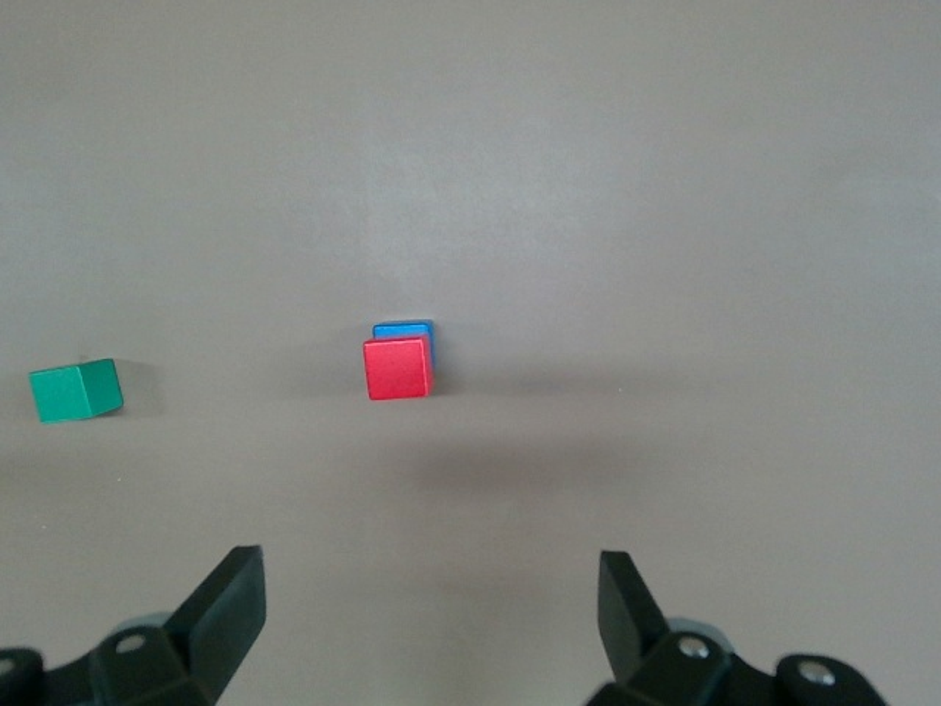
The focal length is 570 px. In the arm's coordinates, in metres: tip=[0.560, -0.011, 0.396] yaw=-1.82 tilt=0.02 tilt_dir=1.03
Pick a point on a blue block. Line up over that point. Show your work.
Blue block: at (390, 330)
Where the gripper would land: (468, 372)
Gap right in the picture: about -0.068 m
Gap up in the picture: about 0.045 m
Picture right, in the arm's axes = (cos(yaw), sin(yaw)) = (cos(-1.82), sin(-1.82)) = (-0.247, -0.969)
Picture up, in the arm's axes = (-sin(yaw), cos(yaw)) = (0.969, -0.247)
Move = gap right * picture right + gap up * picture up = -0.068 * (-0.247, -0.969) + 0.045 * (0.969, -0.247) = (0.060, 0.055) m
New position = tip + move = (0.560, -0.011) + (0.060, 0.055) = (0.620, 0.044) m
Distance to move = sqrt(0.060^2 + 0.055^2) = 0.081 m
Already lined up (within 0.02 m)? 0.081 >= 0.02, so no
